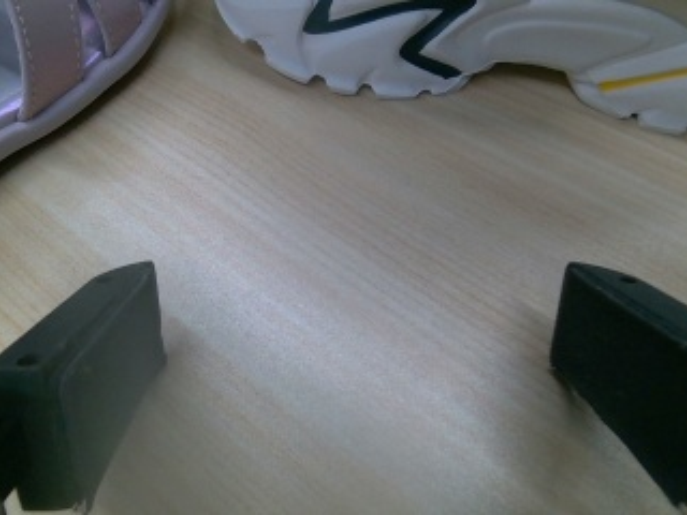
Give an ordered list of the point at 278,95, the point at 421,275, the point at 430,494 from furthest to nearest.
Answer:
the point at 278,95 > the point at 421,275 > the point at 430,494

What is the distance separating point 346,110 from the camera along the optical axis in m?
0.135

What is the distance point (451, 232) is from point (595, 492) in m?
0.060

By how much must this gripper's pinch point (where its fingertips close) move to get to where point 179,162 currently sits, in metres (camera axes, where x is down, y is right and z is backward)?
(-0.032, -0.046, -0.010)

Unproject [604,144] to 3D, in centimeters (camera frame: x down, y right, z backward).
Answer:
(-3.1, 7.2, -13.3)

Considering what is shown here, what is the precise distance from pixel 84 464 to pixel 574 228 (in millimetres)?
114

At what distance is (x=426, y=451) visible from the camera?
92 mm

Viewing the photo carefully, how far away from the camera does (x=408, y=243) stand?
115mm

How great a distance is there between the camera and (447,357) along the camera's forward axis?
101mm

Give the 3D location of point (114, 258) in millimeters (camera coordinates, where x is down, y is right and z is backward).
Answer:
(0, -55, -109)

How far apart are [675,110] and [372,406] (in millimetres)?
115

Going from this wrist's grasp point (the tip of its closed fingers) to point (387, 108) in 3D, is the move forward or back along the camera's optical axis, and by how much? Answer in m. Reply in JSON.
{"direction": "forward", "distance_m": 0.023}

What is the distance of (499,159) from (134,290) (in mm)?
98

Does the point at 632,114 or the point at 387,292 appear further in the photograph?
the point at 632,114

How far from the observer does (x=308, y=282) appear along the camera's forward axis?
0.355 ft

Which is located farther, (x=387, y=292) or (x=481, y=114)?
(x=481, y=114)

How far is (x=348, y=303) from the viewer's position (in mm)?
106

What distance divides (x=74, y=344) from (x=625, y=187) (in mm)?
131

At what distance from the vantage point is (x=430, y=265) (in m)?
0.112

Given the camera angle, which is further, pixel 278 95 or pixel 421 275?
pixel 278 95

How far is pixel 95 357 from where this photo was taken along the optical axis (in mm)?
62

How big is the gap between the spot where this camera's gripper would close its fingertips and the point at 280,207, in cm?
2.7

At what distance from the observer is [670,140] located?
0.134 metres

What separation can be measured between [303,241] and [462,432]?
0.055 meters

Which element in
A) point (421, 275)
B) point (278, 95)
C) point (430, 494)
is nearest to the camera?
point (430, 494)

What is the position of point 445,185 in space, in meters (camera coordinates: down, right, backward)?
(-0.019, 0.026, -0.123)

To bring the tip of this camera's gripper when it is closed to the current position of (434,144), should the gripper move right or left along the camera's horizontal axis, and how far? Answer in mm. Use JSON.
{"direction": "right", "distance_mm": 23}
